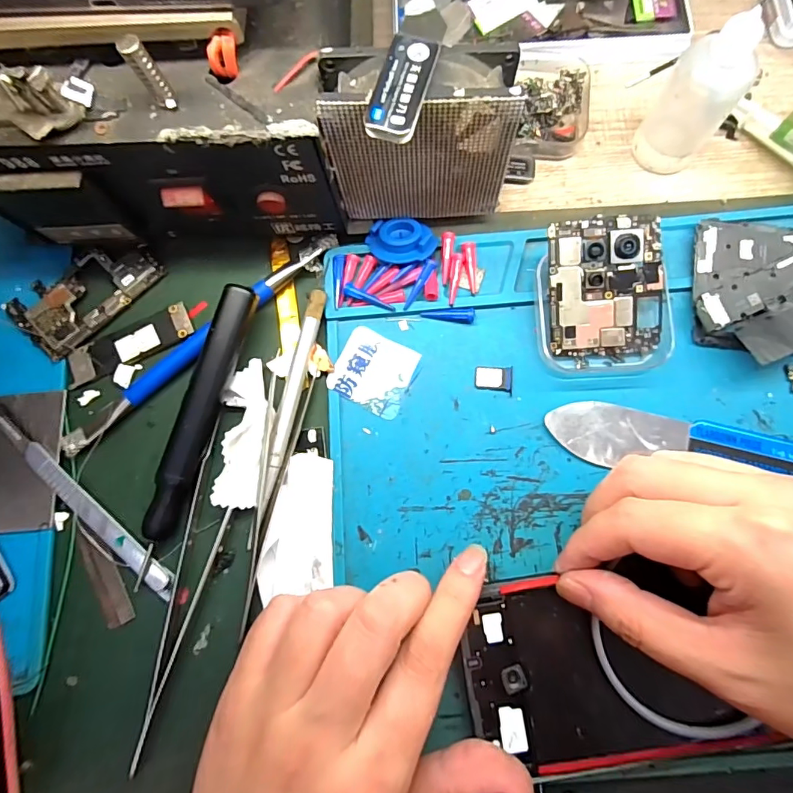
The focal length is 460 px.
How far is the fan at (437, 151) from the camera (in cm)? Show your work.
Opposite edges: (316, 112), (523, 112)
Physical size parallel to the image plane ≈ 9.7 cm
Size in pixels = 523 - 316 = 207 px
Depth = focal length · physical size / size in pixels = 460 · 9.7 / 207 = 21.6 cm
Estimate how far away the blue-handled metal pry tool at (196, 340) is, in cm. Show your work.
Opposite edges: (63, 453), (330, 236)
Physical size parallel to the image plane ≈ 17.6 cm
Size in pixels = √((330 - 63)² + (453 - 236)²) = 344 px
Depth = focal length · physical size / size in pixels = 460 · 17.6 / 344 = 23.5 cm
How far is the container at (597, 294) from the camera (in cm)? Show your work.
Opposite edges: (604, 216), (604, 373)
Physical size parallel to the image plane ≈ 7.7 cm
Size in pixels = 373 - 216 = 157 px
Depth = focal length · physical size / size in pixels = 460 · 7.7 / 157 = 22.6 cm
